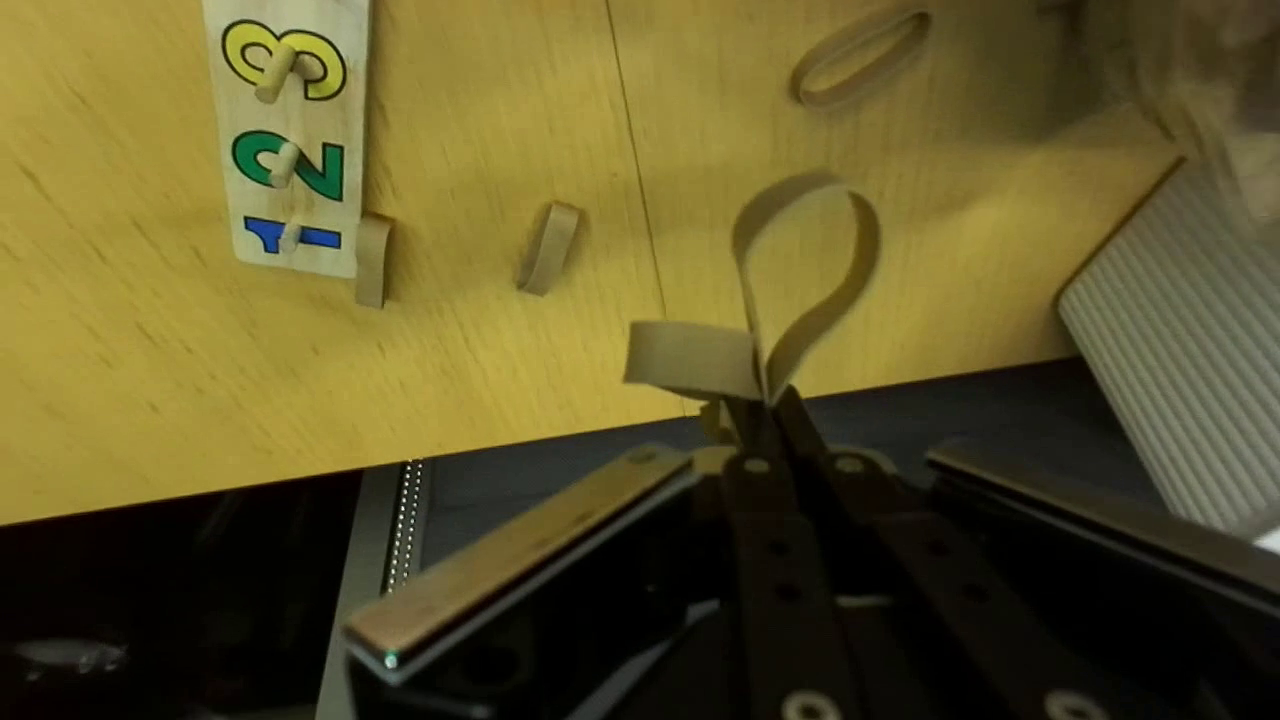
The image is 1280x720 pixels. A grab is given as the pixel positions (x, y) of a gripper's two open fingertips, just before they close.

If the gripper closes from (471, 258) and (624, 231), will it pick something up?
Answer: Yes

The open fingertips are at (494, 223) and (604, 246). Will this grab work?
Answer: Yes

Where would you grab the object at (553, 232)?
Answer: [[509, 234], [582, 255]]

